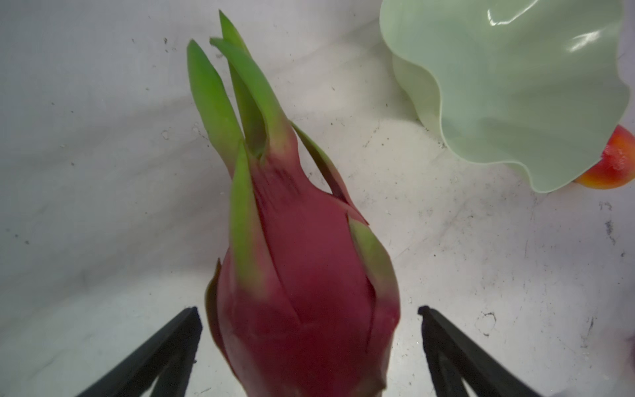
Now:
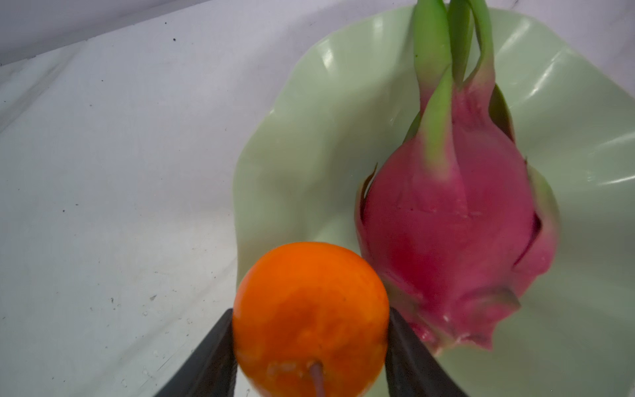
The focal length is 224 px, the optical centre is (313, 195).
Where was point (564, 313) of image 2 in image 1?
[561, 131]
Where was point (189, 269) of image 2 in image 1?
[266, 42]
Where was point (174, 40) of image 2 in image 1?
out of view
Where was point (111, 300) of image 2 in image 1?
[163, 38]
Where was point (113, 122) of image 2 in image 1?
out of view
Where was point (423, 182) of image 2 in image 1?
moved
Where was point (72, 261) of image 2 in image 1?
out of view
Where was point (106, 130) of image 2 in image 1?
out of view
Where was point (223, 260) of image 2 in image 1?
[303, 47]
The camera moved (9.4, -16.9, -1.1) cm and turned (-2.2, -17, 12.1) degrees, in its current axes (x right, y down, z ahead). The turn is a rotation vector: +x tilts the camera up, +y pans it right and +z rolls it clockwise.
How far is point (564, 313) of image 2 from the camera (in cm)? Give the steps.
In image 1: (561, 131)
Lens distortion: small, but non-square pixels can throw off triangulation
Depth by eye: about 12.9 cm
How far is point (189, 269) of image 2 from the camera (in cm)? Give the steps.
In image 1: (266, 42)
Lens distortion: small, but non-square pixels can throw off triangulation
Depth by eye: about 18.3 cm
